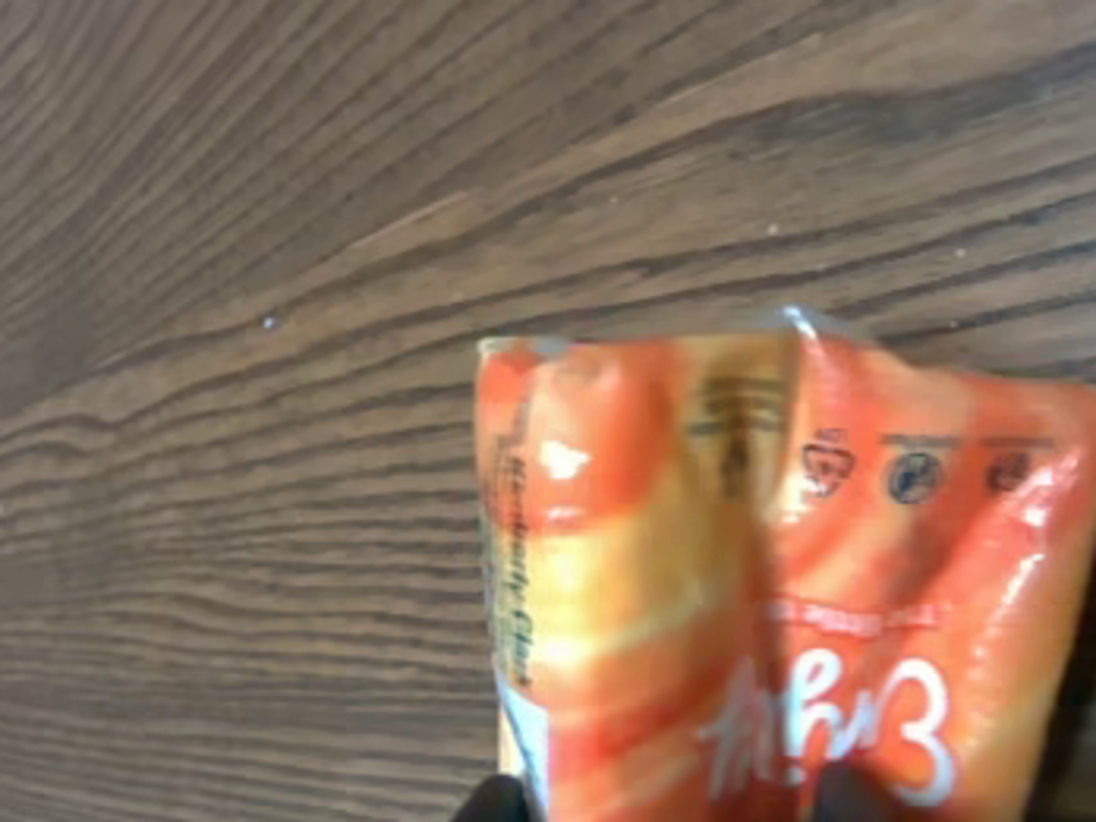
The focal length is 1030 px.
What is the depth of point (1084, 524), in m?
0.087
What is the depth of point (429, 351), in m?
0.161
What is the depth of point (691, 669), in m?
0.078
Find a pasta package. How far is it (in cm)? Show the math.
Location: (792, 514)
Edges: (503, 695), (1068, 646)
Size in pixels = sqrt((1068 - 503)**2 + (695 - 646)**2) = 567 px
Real size ~ 4.8 cm
Distance = focal length * real size / size in pixels = 1030 * 4.8 / 567 = 8.7 cm
